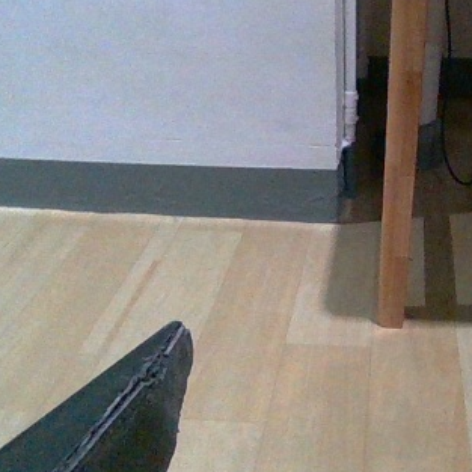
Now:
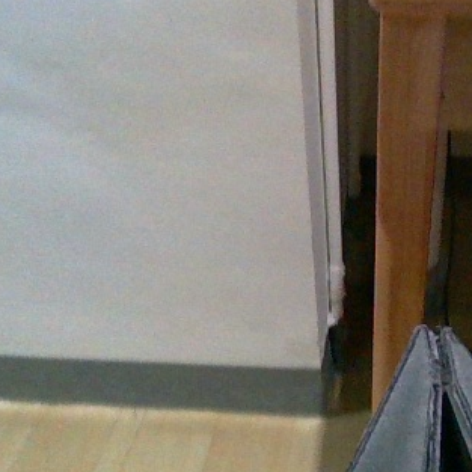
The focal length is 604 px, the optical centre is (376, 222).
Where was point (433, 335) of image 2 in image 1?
on the gripper
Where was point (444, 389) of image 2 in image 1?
on the gripper
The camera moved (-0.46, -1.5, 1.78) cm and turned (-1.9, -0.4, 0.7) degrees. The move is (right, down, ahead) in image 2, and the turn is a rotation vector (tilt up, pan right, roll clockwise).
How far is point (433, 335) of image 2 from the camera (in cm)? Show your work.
Same point in image 1: it moves with the camera, so can't triangulate
Depth ≈ 9.6 cm
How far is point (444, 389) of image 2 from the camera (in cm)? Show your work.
Same point in image 1: it moves with the camera, so can't triangulate
Depth ≈ 8.2 cm
